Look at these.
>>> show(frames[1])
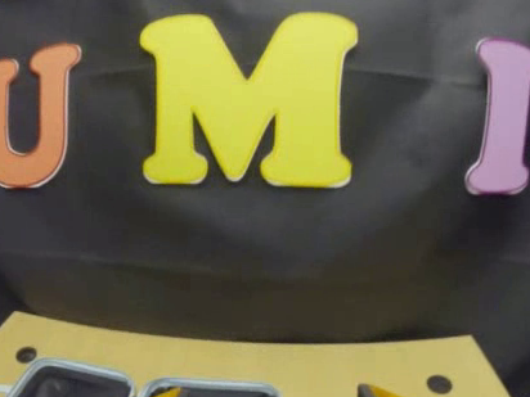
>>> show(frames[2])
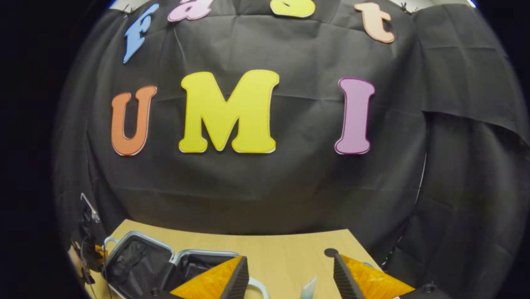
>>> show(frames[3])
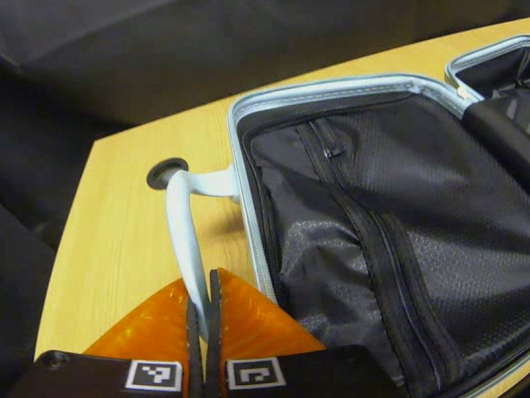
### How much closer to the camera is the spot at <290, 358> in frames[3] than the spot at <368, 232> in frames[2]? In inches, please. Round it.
28 inches

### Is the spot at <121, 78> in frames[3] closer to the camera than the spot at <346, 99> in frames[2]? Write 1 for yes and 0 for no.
1

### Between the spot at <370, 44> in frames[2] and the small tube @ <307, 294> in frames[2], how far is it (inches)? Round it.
40 inches

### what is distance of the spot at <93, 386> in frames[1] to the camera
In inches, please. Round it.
24 inches

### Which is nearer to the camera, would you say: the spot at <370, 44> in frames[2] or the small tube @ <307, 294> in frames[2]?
the small tube @ <307, 294> in frames[2]

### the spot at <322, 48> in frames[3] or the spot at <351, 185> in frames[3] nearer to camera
the spot at <351, 185> in frames[3]

